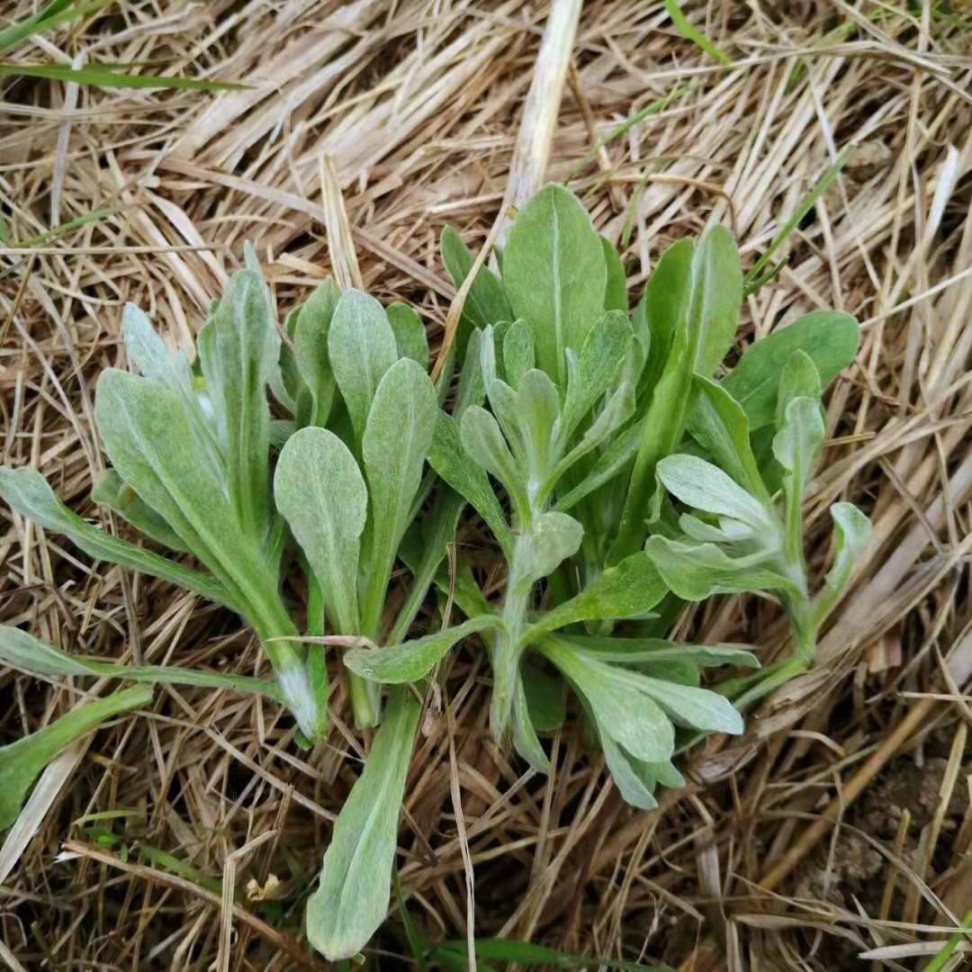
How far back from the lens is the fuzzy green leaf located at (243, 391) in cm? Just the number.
22.7
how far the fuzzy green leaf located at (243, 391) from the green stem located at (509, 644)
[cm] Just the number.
6.3
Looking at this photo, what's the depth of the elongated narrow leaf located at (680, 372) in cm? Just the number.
21.2
